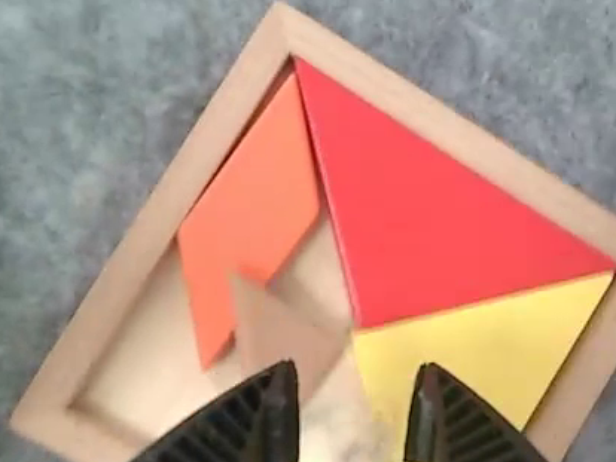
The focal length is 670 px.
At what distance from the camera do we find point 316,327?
17.1 cm

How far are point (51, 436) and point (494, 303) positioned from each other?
0.115m

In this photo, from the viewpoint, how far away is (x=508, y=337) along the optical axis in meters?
0.168

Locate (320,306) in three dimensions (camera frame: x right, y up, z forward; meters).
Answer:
(0.003, -0.020, 0.173)

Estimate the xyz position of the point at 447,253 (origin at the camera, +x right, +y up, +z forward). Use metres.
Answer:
(0.035, -0.006, 0.169)

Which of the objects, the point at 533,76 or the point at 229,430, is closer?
the point at 229,430

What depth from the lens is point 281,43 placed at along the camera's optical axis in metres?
0.171

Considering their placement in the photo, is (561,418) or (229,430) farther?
(561,418)

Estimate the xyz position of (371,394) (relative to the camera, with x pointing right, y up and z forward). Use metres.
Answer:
(0.016, -0.042, 0.170)

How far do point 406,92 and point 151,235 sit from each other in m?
0.073

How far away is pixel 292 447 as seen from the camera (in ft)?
0.382

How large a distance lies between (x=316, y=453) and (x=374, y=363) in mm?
28

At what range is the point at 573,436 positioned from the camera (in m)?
0.169

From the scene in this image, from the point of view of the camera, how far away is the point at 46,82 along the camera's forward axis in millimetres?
177

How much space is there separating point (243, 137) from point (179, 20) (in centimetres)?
3.5

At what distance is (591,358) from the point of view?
170 millimetres

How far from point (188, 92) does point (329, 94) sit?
0.121 ft

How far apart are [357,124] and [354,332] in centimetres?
5.2

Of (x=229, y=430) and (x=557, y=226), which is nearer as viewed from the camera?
(x=229, y=430)

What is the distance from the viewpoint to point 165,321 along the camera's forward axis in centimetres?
17.3

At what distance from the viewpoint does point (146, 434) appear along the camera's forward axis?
6.74 inches
